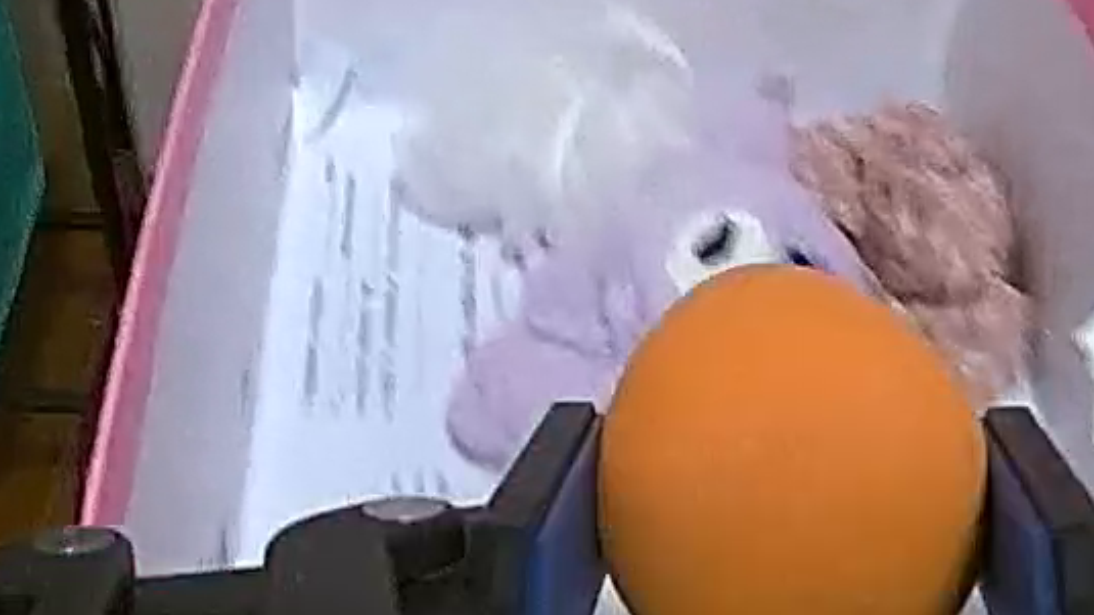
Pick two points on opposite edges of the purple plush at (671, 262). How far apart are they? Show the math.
Real size ≈ 9.0 cm
Edges: (469, 358), (812, 197)
Size in pixels = √((812 − 469)² + (358 − 197)²) = 379 px
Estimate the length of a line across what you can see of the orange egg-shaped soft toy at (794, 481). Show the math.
Real size ≈ 3.4 cm
Edges: (600, 481), (982, 481)
Size in pixels = 982 − 600 = 382 px
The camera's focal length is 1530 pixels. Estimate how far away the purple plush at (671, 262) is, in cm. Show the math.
Distance = focal length × real size / size in pixels = 1530 × 9.0 / 379 = 36.3 cm
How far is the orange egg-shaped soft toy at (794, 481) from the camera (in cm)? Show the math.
Distance = focal length × real size / size in pixels = 1530 × 3.4 / 382 = 13.6 cm
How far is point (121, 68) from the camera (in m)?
1.157
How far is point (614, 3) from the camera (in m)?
0.432
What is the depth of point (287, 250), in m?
0.395
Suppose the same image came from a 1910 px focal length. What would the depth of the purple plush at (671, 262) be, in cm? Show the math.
Distance = focal length × real size / size in pixels = 1910 × 9.0 / 379 = 45.4 cm
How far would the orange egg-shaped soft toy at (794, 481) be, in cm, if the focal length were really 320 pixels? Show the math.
Distance = focal length × real size / size in pixels = 320 × 3.4 / 382 = 2.8 cm
